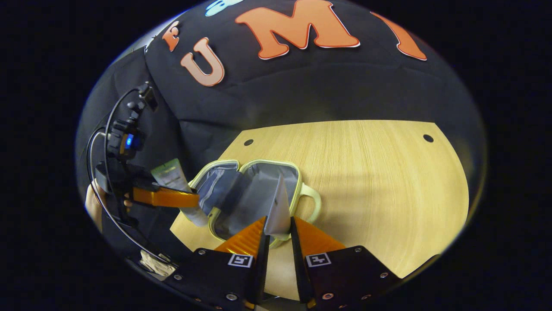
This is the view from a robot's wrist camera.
> How far is the case @ <258, 190> located from the point at <360, 128>? Round it.
20 in
> whats closer to the camera the point at <246, 184> or the point at <268, 95>
the point at <246, 184>
> Assess if the case @ <258, 190> is at a larger distance from the camera than the point at <215, 178>. (Y/N)
N
